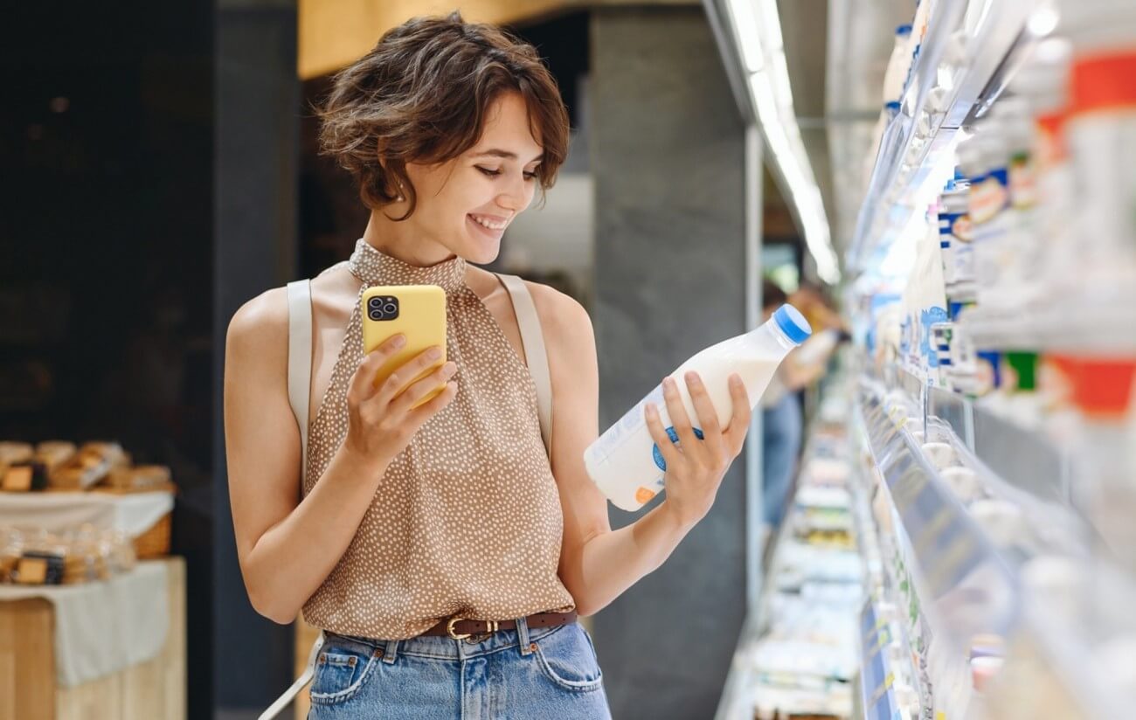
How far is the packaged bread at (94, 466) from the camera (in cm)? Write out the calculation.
Edges: (51, 488), (119, 445)
Physical size ~ 23.7 cm
Size in pixels = sqrt((119 - 51)**2 + (488 - 445)**2) = 80 px
Focal length ~ 1150 px
Depth = focal length * physical size / size in pixels = 1150 * 23.7 / 80 = 340.7 cm
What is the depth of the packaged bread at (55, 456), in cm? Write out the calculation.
Edges: (34, 451), (76, 451)
Physical size ~ 12.0 cm
Size in pixels = 76 - 34 = 42 px
Depth = focal length * physical size / size in pixels = 1150 * 12.0 / 42 = 328.6 cm
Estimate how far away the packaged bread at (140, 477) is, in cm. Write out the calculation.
Edges: (97, 488), (173, 483)
Physical size ~ 22.3 cm
Size in pixels = sqrt((173 - 97)**2 + (488 - 483)**2) = 76 px
Depth = focal length * physical size / size in pixels = 1150 * 22.3 / 76 = 337.4 cm
